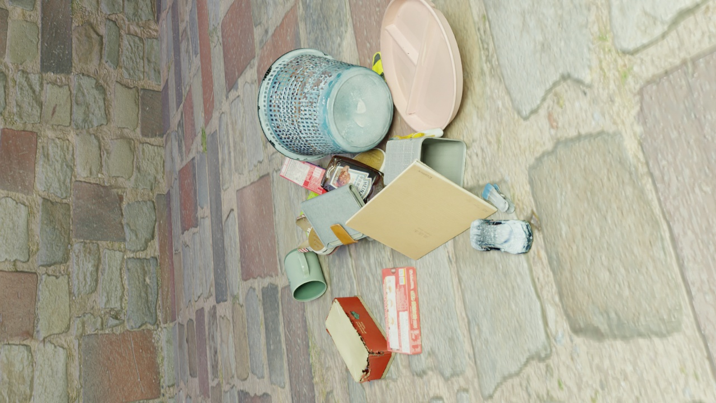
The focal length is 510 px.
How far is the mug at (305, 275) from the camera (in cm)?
119.8
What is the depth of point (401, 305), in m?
0.920
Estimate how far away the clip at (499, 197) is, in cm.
74.4
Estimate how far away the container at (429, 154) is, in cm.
84.2
